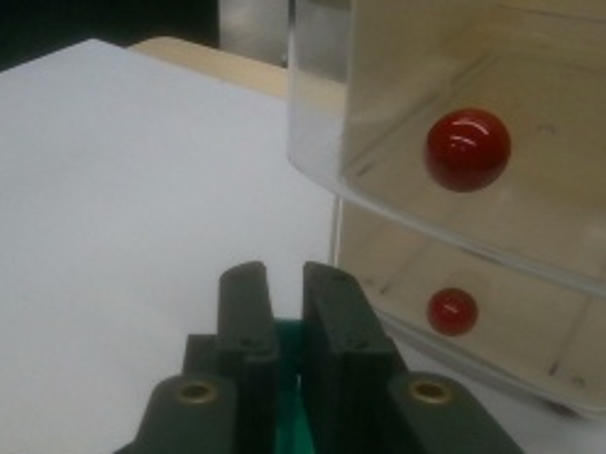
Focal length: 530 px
### How much is the width of the red round knob at <467, 150>, in mm? Format: JSON
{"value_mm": 16}

### In this picture, how far from the camera is the red round knob at <467, 150>, in mm? Format: JSON
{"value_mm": 108}

